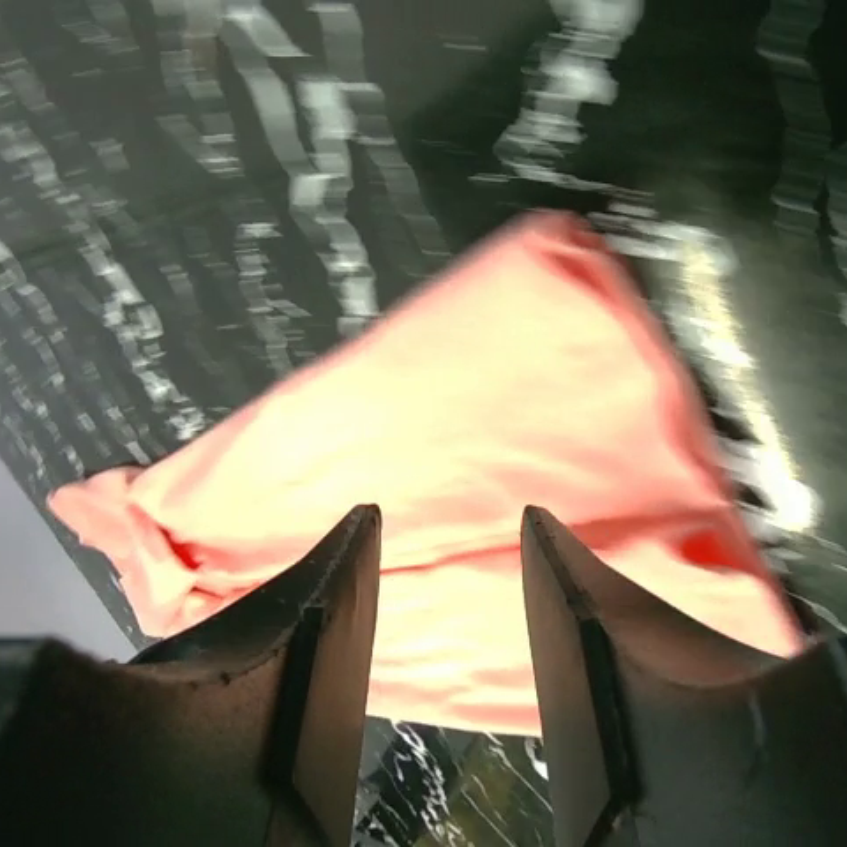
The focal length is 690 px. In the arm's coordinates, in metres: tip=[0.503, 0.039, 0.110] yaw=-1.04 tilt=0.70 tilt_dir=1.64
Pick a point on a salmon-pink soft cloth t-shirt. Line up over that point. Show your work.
Salmon-pink soft cloth t-shirt: at (523, 383)
Spot straight below the gripper: (631, 363)
Error right in the picture ≈ -0.040 m
Error up in the picture ≈ -0.023 m
Picture right, in the arm's axes = (cos(yaw), sin(yaw)) = (cos(-1.04), sin(-1.04)) = (0.506, -0.862)
Picture up, in the arm's axes = (-sin(yaw), cos(yaw)) = (0.862, 0.506)
Move = error right * picture right + error up * picture up = -0.040 * (0.506, -0.862) + (-0.023) * (0.862, 0.506) = (-0.040, 0.023) m
Target = tip + move = (0.503, 0.039) + (-0.040, 0.023) = (0.463, 0.062) m
Distance to move = sqrt((-0.040)^2 + 0.023^2) = 0.046 m
Lined up already (within 0.02 m)? 0.046 >= 0.02, so no
